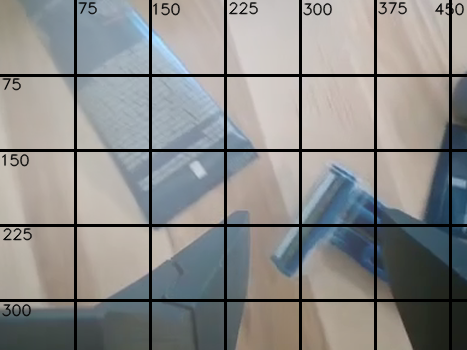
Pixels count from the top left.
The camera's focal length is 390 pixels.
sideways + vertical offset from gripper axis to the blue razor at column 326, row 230 I'd say 0.4 cm right and 1.5 cm down.
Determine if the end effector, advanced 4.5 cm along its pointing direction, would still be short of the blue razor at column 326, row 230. nope
